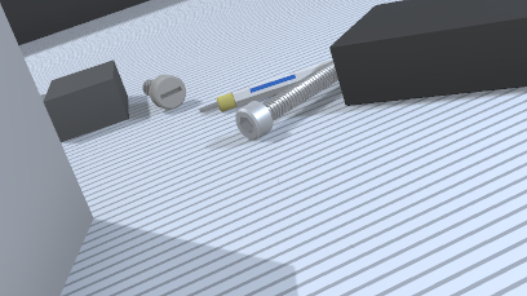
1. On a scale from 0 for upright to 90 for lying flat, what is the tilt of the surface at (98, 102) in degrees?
around 0 deg
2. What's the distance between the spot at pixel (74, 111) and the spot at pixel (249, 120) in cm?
around 16 centimeters
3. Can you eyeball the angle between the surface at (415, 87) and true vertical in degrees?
around 0 deg
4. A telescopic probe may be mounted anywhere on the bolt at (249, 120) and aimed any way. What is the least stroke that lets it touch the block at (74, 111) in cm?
around 13 centimeters
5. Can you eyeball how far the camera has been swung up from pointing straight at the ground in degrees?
around 69 deg
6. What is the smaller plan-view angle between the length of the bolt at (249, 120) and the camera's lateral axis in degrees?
around 44 deg
